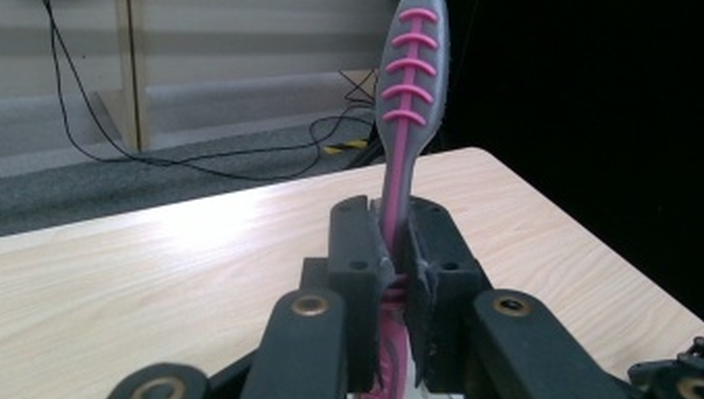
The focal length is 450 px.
Which one is closer to the lens, the surface at (148, 127) or the surface at (443, 69), in this image? -> the surface at (443, 69)
Locate a toothbrush with one point. -> (403, 113)
